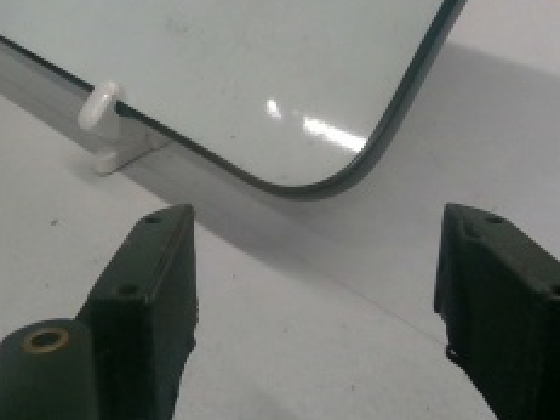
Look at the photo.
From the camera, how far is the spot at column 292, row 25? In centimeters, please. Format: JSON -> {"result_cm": 19}
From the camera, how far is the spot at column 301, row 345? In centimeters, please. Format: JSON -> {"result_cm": 17}
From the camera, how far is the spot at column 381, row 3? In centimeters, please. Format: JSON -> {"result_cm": 18}
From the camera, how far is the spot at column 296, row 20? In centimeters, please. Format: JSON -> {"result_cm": 19}
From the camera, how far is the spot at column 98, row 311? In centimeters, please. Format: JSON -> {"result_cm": 7}
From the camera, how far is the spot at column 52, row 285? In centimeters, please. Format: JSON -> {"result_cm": 19}
